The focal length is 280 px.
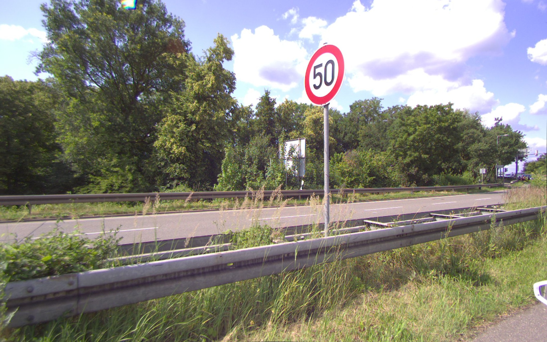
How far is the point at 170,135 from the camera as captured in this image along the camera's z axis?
19.0 meters

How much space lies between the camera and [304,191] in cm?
1656

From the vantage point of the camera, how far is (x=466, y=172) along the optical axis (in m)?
37.0

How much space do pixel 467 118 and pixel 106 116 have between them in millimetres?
45494

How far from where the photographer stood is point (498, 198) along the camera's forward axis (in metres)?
6.79

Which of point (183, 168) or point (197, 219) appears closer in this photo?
point (197, 219)

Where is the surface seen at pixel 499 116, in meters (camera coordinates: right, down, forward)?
(44.44, -10.79, 55.73)

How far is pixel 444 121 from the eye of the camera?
2738 cm

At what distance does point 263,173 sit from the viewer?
18.4 meters

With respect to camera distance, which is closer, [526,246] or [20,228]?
[526,246]

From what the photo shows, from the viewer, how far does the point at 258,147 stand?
19400mm

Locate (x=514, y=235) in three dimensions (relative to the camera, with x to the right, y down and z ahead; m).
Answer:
(5.00, 1.26, 5.88)

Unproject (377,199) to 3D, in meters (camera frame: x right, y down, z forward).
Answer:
(6.68, 1.64, 18.39)

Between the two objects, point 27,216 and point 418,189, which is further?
point 418,189

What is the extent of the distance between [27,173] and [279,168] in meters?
20.5

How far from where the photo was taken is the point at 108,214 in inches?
419

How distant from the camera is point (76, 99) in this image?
1851cm

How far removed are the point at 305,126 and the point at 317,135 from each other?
2324mm

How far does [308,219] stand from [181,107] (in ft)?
49.5

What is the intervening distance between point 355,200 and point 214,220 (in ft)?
36.2

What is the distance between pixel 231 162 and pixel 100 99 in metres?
13.5

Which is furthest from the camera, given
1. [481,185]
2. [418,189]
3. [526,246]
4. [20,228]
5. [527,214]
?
[481,185]

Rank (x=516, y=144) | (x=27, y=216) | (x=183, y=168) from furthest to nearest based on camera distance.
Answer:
(x=516, y=144) → (x=183, y=168) → (x=27, y=216)
